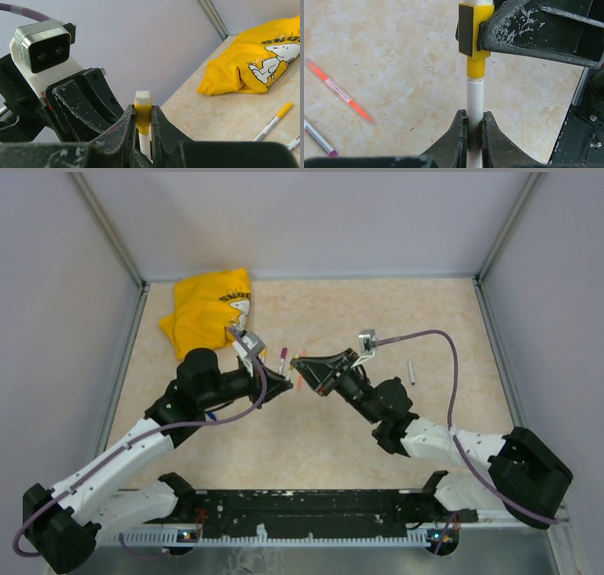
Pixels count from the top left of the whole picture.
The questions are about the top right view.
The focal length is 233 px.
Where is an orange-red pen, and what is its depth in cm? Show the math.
Position in the image: (339, 91)
Opposite edges: (305, 60), (372, 122)
Size in pixels = √((372 − 305)² + (122 − 60)²) = 91 px
Physical size ≈ 14.3 cm
Depth = focal length × physical size ÷ size in pixels = 233 × 14.3 ÷ 91 = 36.6 cm
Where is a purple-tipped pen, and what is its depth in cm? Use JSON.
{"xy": [308, 129], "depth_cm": 30.7}
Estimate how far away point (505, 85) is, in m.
0.45
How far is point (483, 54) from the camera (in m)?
0.11
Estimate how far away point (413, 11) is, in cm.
45.6
